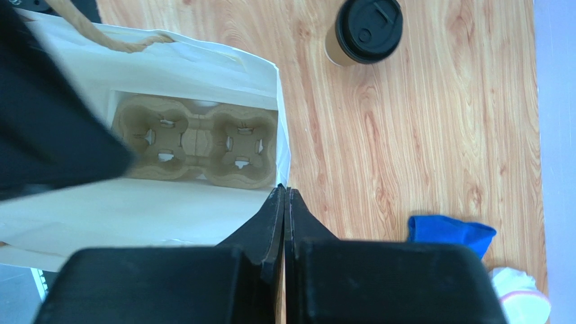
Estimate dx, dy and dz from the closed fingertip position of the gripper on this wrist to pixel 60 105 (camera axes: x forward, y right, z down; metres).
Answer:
(-0.049, -0.078, -0.037)

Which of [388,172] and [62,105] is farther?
[388,172]

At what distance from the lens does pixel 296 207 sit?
11.2cm

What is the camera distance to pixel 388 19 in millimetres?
355

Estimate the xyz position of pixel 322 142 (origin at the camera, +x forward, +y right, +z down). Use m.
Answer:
(0.465, 0.062, -0.029)

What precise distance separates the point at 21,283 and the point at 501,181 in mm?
796

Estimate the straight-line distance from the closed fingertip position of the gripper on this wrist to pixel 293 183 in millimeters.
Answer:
315

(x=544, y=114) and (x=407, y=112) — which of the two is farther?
(x=544, y=114)

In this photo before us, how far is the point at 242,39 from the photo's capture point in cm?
42.2

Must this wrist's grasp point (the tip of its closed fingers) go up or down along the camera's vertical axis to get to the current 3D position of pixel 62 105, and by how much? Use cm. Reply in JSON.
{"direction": "up", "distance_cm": 3.7}

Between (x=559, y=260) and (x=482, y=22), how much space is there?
1.581 ft

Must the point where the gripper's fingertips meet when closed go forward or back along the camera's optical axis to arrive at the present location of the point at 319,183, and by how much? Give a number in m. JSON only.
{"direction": "forward", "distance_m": 0.322}

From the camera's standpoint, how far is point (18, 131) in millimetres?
89

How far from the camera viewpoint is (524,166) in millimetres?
550

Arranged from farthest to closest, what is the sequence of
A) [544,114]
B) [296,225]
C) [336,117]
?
1. [544,114]
2. [336,117]
3. [296,225]

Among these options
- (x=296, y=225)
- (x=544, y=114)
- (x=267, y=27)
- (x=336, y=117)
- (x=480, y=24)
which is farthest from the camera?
(x=544, y=114)

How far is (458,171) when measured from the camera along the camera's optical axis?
1.714ft

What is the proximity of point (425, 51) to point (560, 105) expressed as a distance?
10.41 inches

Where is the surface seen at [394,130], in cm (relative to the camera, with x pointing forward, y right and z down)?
(48.8, 18.6, -5.2)

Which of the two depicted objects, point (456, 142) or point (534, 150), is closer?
point (456, 142)

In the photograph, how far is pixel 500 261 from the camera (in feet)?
1.853

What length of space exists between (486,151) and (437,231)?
0.599ft

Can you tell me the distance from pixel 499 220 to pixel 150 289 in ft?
2.245

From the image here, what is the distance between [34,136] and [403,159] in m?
0.496

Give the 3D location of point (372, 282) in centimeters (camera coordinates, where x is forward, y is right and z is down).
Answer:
(3.2, 1.0, 1.3)

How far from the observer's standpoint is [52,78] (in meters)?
0.098

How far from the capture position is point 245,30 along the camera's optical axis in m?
0.422
